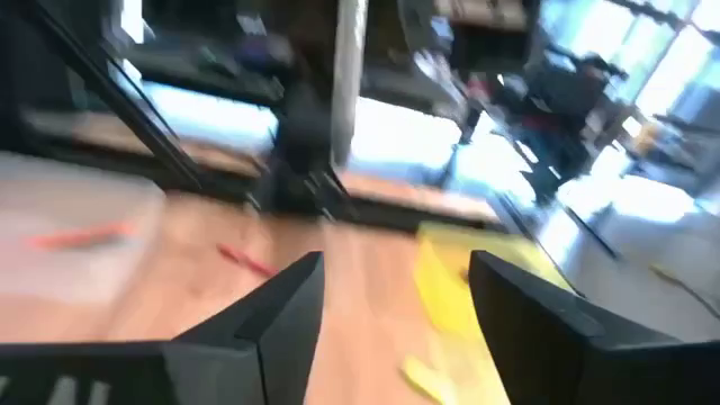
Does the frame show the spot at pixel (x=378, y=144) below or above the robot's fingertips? above
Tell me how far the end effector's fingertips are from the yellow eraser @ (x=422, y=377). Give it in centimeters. 30
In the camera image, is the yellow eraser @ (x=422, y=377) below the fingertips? yes
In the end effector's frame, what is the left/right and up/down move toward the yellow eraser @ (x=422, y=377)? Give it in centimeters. right: 4 and down: 24
